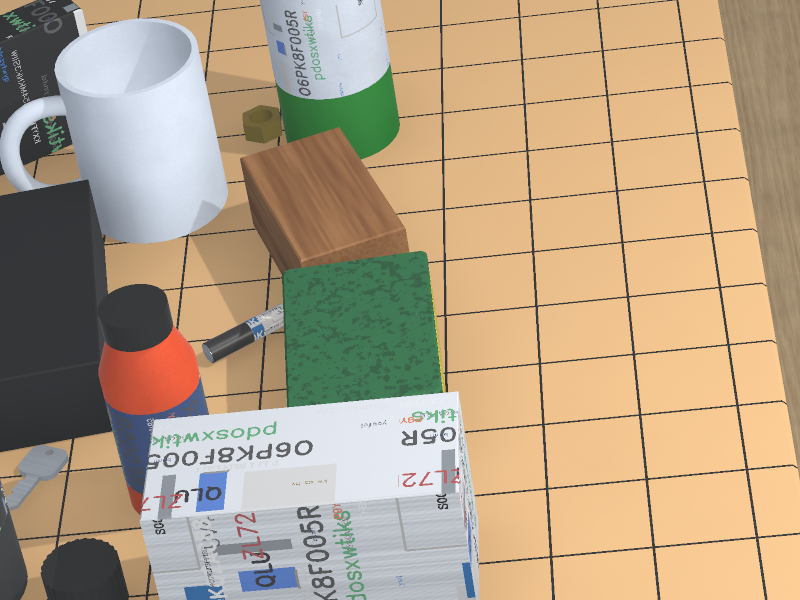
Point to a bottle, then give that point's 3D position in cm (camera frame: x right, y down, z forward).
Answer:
(144, 375), at (-10.8, 3.2, 113.9)

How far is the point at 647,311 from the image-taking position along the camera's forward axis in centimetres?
125.9

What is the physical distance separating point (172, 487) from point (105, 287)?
0.811ft

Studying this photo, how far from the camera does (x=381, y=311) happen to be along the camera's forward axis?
4.000ft

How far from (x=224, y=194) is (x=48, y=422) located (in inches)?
7.55

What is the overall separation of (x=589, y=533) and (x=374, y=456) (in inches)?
4.42

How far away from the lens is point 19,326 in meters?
1.24

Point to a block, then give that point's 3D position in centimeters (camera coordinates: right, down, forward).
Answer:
(319,204), at (-3.8, -4.6, 128.8)

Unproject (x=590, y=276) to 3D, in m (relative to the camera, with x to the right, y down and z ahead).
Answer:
(0.091, -0.011, 1.286)

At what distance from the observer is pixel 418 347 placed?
1.20 metres

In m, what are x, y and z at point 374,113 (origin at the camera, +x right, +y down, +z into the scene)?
(-0.013, -0.095, 1.379)

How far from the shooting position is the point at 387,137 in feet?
4.57

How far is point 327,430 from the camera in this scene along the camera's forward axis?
110.5cm

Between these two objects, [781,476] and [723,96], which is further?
[723,96]

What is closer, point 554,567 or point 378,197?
point 554,567

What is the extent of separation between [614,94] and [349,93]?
0.14 meters

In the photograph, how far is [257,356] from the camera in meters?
1.27

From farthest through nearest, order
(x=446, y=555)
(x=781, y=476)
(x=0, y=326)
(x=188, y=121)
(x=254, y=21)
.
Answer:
1. (x=254, y=21)
2. (x=188, y=121)
3. (x=0, y=326)
4. (x=781, y=476)
5. (x=446, y=555)

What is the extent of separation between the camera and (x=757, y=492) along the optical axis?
1.15m
